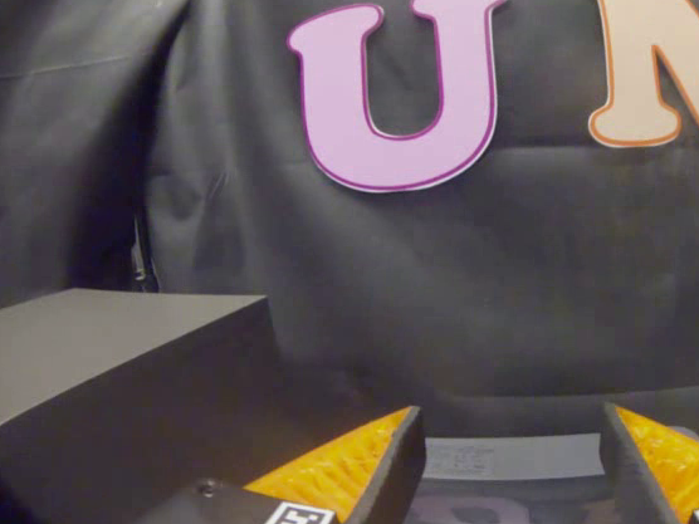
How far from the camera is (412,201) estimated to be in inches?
19.47

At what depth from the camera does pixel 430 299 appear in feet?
1.707

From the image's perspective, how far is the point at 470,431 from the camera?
1.785ft

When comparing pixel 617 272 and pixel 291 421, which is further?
pixel 617 272

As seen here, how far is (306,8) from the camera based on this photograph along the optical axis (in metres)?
0.495

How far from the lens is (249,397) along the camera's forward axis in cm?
31.1

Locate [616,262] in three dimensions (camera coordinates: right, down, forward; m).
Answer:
(0.299, 0.001, 0.395)

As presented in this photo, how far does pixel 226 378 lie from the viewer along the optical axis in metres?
0.290

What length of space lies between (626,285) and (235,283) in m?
0.572

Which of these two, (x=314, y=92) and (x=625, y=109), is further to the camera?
(x=314, y=92)

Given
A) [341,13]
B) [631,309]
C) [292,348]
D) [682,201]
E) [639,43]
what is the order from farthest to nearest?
[292,348]
[341,13]
[631,309]
[682,201]
[639,43]

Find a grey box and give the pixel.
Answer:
(87, 357)

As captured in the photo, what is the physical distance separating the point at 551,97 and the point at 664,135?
133 millimetres

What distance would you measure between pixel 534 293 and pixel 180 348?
0.391 metres

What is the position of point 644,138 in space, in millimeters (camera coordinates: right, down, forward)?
(289, -151, 323)

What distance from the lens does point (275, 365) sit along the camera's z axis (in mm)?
352

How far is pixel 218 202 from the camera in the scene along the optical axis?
63.0 centimetres

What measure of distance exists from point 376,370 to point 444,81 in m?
0.454
